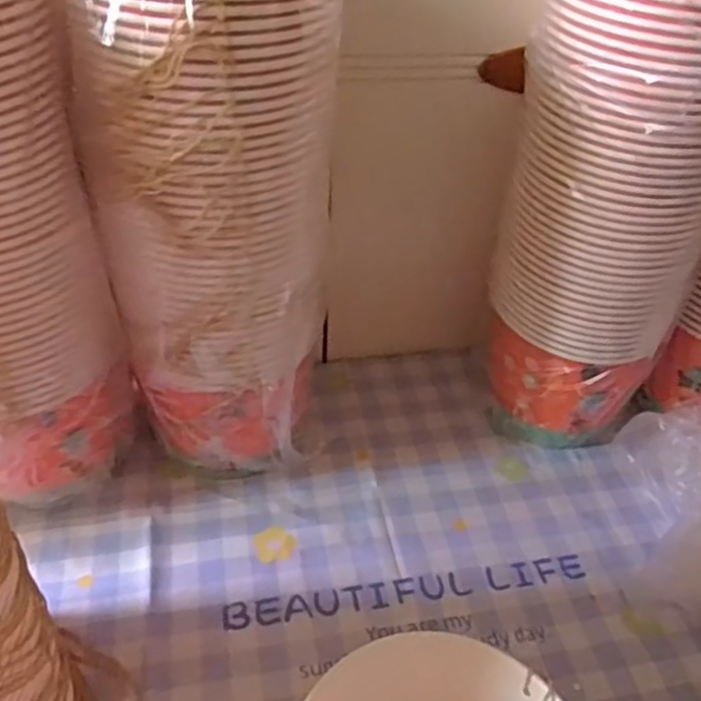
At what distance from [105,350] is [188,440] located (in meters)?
0.108

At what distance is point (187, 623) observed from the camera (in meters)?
0.567

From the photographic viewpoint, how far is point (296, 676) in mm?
536

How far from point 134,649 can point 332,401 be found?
307mm

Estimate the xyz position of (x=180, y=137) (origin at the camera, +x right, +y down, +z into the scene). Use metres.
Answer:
(-0.103, -0.129, 0.435)

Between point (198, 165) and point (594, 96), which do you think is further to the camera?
point (594, 96)

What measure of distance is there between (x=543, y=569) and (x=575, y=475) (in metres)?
0.116

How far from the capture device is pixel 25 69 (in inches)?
16.13

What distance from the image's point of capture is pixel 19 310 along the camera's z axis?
0.493 m

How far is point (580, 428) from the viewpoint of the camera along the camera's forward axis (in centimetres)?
70.6

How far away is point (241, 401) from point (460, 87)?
0.457 meters

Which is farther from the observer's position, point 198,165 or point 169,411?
point 169,411

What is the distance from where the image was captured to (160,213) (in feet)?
1.537

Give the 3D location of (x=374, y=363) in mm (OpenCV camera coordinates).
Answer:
(28, 14, 810)

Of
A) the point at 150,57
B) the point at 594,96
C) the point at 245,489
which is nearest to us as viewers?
the point at 150,57

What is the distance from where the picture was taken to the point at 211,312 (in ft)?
1.702

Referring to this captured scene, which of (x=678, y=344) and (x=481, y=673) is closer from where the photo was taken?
(x=481, y=673)

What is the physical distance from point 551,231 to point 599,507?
0.881 feet

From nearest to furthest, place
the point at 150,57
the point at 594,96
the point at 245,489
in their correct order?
the point at 150,57
the point at 594,96
the point at 245,489

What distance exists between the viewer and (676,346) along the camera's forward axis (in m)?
0.682

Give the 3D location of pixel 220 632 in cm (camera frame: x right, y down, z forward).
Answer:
(-10.0, 21.8, 56.4)

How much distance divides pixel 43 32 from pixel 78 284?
172 mm

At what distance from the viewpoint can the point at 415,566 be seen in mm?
615
